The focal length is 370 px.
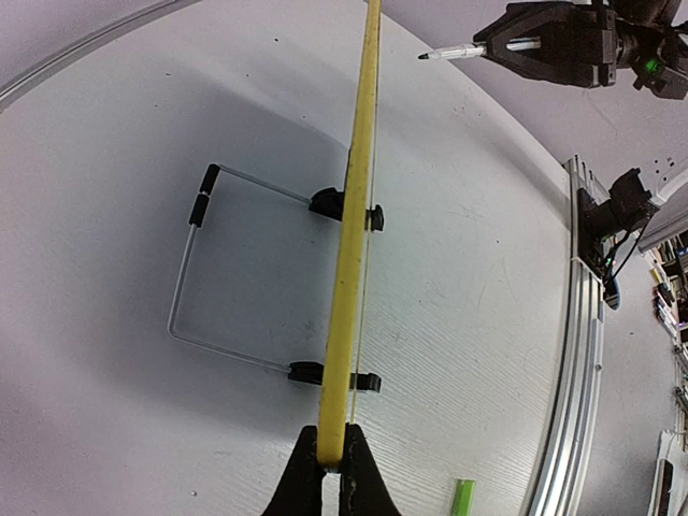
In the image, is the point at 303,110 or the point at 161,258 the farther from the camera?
the point at 303,110

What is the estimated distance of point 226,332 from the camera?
0.26m

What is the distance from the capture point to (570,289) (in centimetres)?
48.6

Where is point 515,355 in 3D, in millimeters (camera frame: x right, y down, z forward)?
(210, 121, 380)

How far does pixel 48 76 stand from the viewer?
27.9 centimetres

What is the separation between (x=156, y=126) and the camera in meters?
0.31

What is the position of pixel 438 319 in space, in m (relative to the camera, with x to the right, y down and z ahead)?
(0.103, 0.068, 0.352)

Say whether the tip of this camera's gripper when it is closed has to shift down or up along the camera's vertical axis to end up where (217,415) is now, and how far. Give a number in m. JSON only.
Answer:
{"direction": "down", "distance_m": 0.066}

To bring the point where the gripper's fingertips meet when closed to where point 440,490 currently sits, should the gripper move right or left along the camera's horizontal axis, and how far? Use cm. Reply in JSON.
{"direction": "right", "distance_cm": 9.6}

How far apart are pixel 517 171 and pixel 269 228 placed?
1.478 feet

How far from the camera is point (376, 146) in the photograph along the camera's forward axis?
1.381 feet

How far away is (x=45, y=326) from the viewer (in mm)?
205

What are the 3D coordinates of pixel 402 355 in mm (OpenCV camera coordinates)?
(61, 94, 319)

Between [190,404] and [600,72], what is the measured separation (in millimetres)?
389

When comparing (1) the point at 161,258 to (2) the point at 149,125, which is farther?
(2) the point at 149,125

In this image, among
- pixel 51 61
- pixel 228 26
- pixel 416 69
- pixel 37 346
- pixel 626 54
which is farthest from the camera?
pixel 416 69

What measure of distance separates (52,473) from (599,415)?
2.036 feet

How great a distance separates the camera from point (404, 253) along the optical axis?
37.0 cm

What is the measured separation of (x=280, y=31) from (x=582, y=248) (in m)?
0.59

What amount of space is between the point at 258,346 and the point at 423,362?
15.4 cm

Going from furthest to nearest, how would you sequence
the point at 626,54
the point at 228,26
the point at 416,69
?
the point at 416,69 > the point at 228,26 > the point at 626,54

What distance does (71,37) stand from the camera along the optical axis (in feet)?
1.02

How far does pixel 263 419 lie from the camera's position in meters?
0.25

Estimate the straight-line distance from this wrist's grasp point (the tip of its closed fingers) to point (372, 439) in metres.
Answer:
0.21

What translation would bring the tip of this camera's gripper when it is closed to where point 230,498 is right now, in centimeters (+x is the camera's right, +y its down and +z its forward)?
(-7.5, 12.4, 11.9)

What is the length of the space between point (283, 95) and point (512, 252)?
35.3 cm

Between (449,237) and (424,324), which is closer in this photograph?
(424,324)
